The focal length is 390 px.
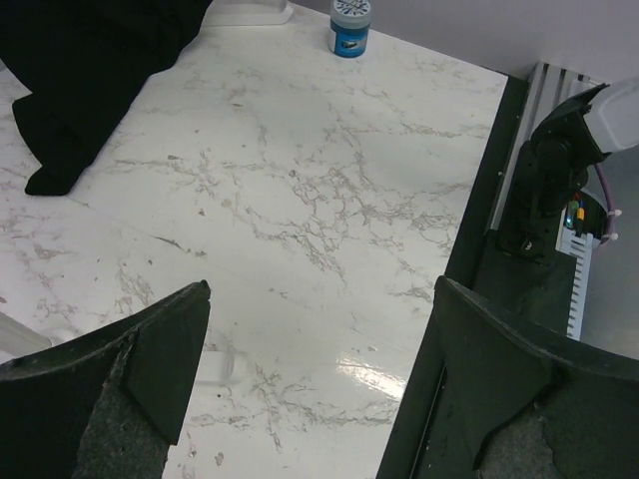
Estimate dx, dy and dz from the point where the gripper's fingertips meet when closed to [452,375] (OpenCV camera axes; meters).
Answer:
(0.043, 0.026, -0.022)

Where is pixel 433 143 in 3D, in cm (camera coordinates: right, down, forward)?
(15.9, -14.3, 57.1)

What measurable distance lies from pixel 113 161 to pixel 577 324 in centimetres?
61.2

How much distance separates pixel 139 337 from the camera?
94 millimetres

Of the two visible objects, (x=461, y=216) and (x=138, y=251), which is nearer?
(x=138, y=251)

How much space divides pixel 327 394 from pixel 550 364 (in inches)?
13.83

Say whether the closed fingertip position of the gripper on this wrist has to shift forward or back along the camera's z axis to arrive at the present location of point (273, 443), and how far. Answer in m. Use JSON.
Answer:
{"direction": "forward", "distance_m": 0.221}

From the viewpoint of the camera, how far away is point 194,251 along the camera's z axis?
46.1 cm

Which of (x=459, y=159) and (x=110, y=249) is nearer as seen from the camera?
(x=110, y=249)

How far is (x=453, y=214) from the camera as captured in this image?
0.51m

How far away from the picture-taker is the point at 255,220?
0.49 m

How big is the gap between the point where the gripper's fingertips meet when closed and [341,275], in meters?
0.31

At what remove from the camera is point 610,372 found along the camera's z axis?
2.51 inches

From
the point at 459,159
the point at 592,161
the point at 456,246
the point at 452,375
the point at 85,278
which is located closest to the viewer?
the point at 452,375

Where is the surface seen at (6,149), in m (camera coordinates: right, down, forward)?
(-0.424, -0.122, 0.514)

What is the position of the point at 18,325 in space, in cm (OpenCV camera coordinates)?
(-25.1, 6.9, 31.6)

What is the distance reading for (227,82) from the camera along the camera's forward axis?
602 millimetres

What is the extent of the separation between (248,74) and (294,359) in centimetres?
44.7

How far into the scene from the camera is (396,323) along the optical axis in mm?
437

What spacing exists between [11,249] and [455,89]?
65.6cm

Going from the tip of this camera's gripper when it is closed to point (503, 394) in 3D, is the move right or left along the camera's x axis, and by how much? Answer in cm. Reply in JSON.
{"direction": "right", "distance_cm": 4.4}

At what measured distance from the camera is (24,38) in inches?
19.24

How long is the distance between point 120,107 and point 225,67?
6.78 inches

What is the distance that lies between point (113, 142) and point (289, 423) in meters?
0.43

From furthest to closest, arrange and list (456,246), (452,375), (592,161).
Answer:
(456,246) → (592,161) → (452,375)

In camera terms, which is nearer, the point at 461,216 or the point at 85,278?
the point at 85,278

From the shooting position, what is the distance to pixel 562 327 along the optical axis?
1.447ft
